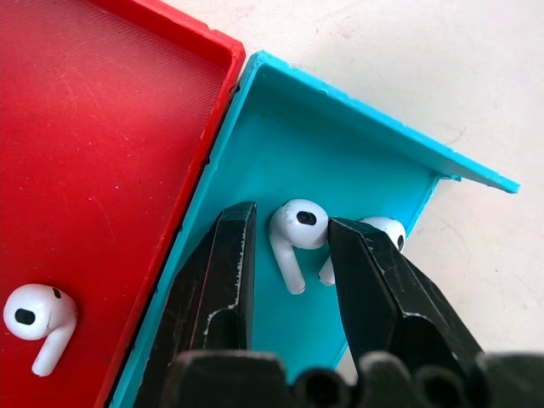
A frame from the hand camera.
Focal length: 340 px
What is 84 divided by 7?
It's 12.
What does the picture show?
A black gripper reaches into a teal tray holding white earbuds, next to a red tray with another white earbud, on a pale surface.
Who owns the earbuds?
The photo can't tell me who owns them.
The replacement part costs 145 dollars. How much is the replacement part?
145 dollars
If I'm looking through this camera, how far away is the earbuds seen at (297, 224) (mm)? Leave out the unit.
95
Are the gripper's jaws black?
Yes, they are black.
